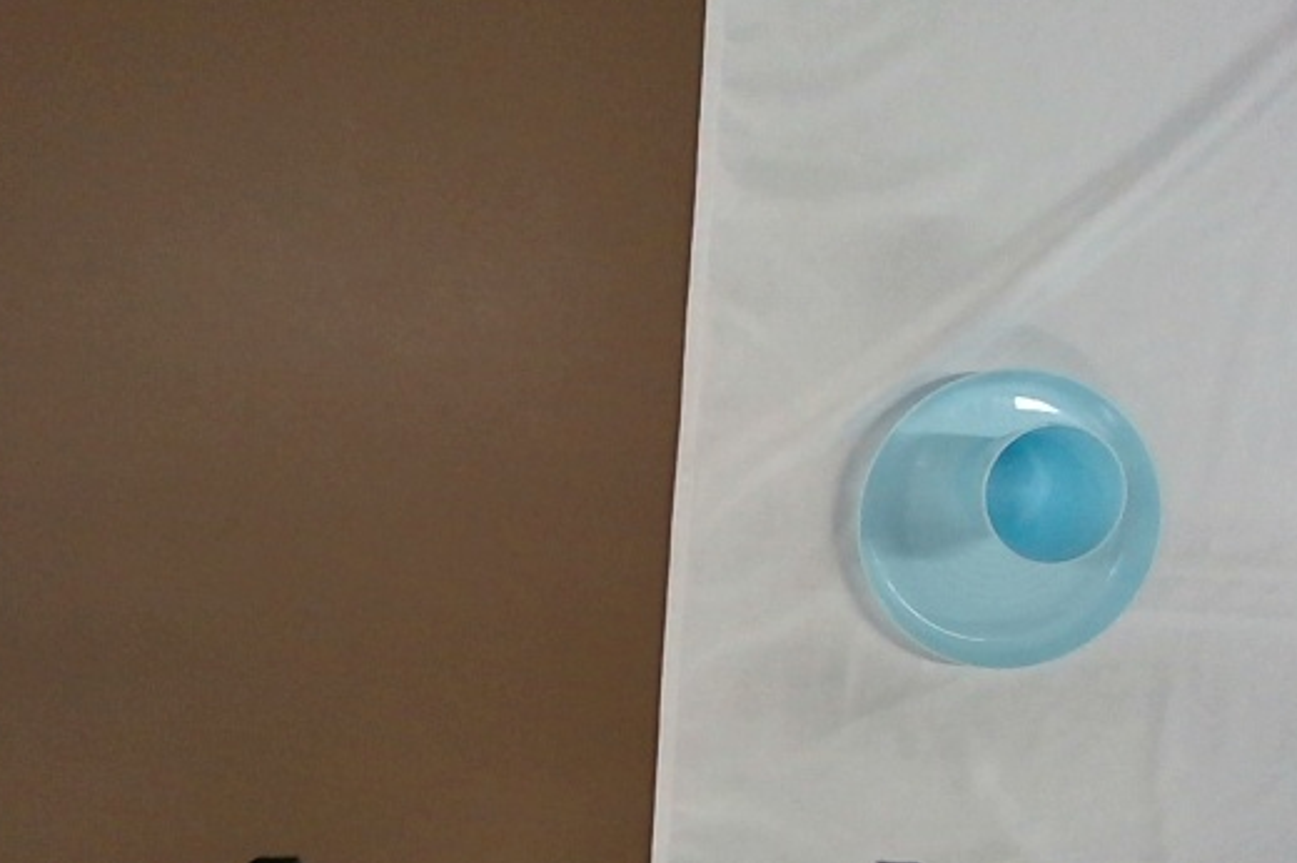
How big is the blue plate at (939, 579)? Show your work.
Real size ~ 18.9 cm
Edges: (851, 518), (1158, 518)
Size in the image = 1158 - 851 = 307 px
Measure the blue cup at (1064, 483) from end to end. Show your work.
Real size ~ 8.5 cm
Edges: (1005, 543), (1103, 444)
Size in the image = sqrt((1103 - 1005)**2 + (543 - 444)**2) = 139 px
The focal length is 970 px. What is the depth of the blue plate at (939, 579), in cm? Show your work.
Distance = focal length * real size / size in the image = 970 * 18.9 / 307 = 59.7 cm
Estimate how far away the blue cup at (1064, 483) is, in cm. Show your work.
Distance = focal length * real size / size in the image = 970 * 8.5 / 139 = 59.3 cm
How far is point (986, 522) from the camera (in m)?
0.595
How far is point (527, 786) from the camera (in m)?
0.640
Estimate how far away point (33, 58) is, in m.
0.574
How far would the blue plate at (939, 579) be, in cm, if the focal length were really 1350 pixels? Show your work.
Distance = focal length * real size / size in the image = 1350 * 18.9 / 307 = 83.1 cm
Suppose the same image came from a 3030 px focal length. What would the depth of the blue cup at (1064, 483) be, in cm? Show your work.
Distance = focal length * real size / size in the image = 3030 * 8.5 / 139 = 185.3 cm
